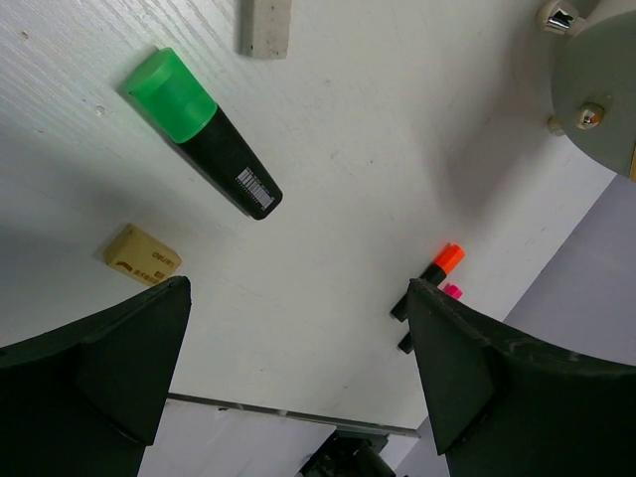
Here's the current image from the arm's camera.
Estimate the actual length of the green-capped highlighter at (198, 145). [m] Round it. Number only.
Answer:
0.10
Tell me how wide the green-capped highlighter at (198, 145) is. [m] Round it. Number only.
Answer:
0.03
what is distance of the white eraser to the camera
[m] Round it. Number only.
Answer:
0.18
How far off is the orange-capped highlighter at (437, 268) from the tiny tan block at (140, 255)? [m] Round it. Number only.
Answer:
0.32
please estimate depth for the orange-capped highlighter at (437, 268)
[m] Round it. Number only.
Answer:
0.43
